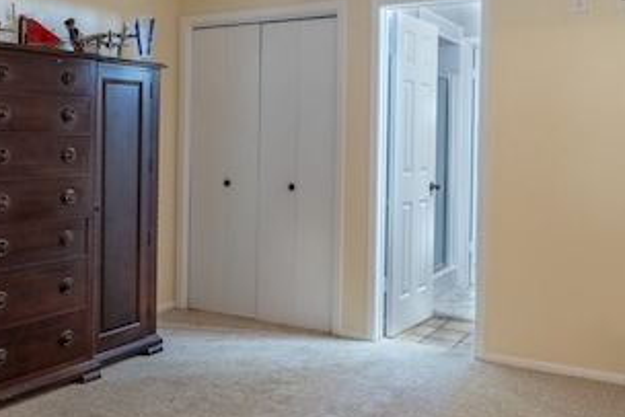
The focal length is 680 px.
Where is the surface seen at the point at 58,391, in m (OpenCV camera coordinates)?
(-1.18, 0.84, 3.35)

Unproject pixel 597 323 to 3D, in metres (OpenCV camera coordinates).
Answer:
(1.43, 0.57, 3.45)

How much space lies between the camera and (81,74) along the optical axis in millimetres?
3318

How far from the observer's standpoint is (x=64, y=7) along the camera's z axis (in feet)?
12.8

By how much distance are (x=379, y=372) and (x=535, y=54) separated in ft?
6.01

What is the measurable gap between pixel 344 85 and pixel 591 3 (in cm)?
145

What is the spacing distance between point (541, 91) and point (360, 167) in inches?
44.9

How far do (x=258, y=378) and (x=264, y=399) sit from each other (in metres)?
0.26

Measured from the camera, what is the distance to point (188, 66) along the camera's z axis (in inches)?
185

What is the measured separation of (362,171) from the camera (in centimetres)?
406

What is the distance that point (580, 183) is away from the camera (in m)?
3.41

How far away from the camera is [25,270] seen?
319 centimetres

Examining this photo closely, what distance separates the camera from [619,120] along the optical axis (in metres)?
3.29

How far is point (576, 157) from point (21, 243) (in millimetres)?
2688

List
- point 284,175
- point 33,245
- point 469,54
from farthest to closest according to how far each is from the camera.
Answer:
point 469,54, point 284,175, point 33,245

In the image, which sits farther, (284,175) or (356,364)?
(284,175)

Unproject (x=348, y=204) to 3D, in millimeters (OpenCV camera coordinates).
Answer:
(221, -34, 4128)

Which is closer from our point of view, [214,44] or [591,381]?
[591,381]

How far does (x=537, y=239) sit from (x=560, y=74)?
86 centimetres

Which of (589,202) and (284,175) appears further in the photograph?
(284,175)

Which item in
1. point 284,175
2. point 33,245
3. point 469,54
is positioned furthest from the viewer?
point 469,54

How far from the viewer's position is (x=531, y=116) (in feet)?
11.5

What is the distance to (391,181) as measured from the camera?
13.5ft
